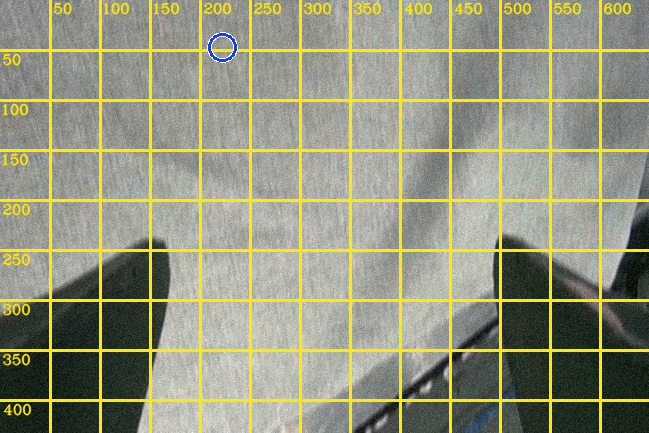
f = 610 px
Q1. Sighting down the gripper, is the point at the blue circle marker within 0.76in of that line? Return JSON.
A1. {"value": false}

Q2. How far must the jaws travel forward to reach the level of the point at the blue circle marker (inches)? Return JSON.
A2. {"value_in": 3.5}

